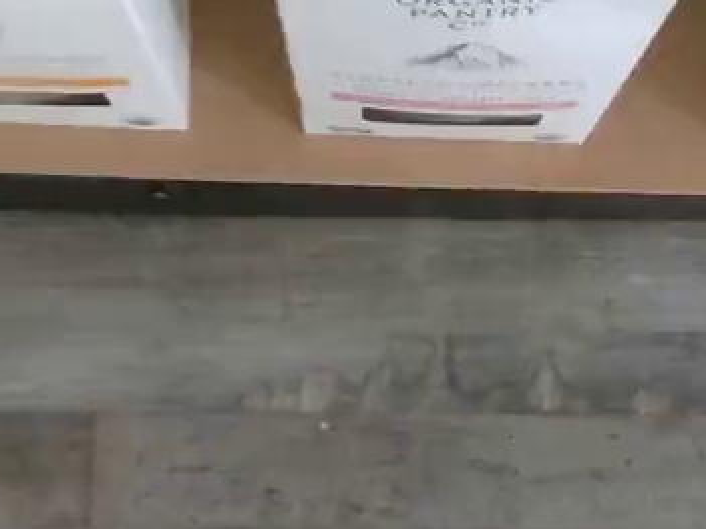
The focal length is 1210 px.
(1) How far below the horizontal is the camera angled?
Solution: 82 degrees
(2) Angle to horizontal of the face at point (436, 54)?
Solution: 89 degrees
